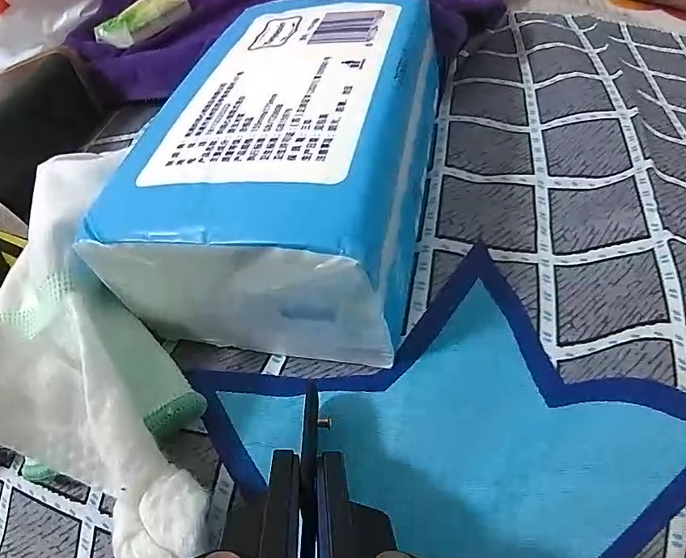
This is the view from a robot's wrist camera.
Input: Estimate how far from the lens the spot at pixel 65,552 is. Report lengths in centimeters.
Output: About 12.4 centimeters from the camera.
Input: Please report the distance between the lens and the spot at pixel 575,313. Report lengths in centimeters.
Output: Roughly 14.5 centimeters.
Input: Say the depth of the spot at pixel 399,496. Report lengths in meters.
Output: That's 0.120 meters.
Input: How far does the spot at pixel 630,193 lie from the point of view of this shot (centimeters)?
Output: Somewhere near 16.5 centimeters.
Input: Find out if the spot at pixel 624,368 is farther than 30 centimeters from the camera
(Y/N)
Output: N
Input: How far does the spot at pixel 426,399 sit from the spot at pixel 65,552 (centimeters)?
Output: 12.5 centimeters or so.
